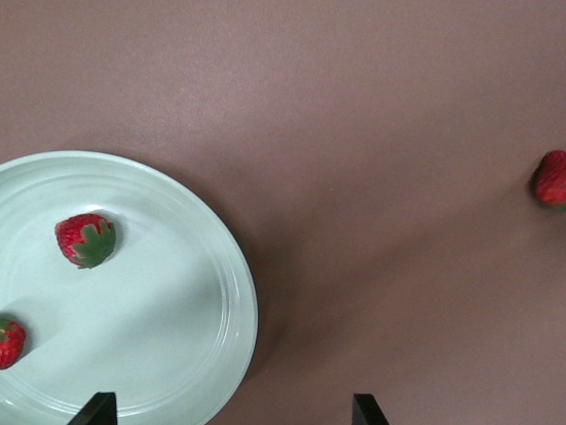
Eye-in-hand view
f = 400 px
Query: Should the robot shift its gripper right or left to make more space between the gripper and the strawberry at (85, 236)?
Result: Right
Query: For moving the plate at (153, 326) to the strawberry at (85, 236), state the direction in the image: up or down.
Result: Up
Query: is the plate at (153, 326) to the right of the robot's gripper? (yes/no)
Result: No
Query: Would moving the gripper ahead by 10cm leave its fingertips short of the strawberry at (85, 236)? (yes/no)
Result: No
Query: In the direction the gripper is pointing, would moving 5.3cm leave the fingertips short of the plate at (153, 326)? (yes/no)
Result: Yes
